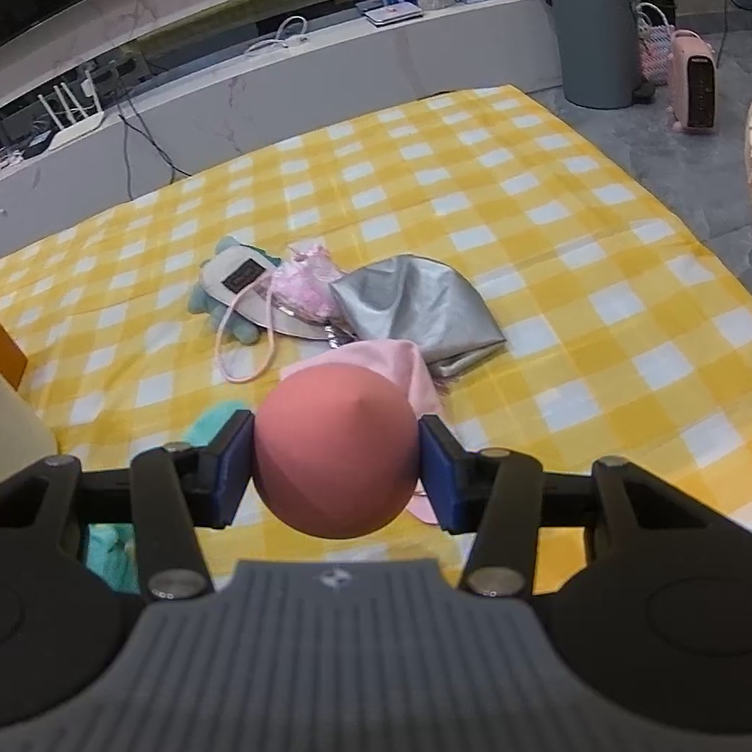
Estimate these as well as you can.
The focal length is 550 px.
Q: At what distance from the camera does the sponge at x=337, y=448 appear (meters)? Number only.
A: 0.115
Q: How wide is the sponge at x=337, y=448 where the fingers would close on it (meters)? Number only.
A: 0.038
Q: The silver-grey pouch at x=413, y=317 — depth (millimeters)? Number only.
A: 300
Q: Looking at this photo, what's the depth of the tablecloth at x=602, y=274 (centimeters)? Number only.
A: 31.7
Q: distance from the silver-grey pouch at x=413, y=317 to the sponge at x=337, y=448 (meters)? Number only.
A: 0.192
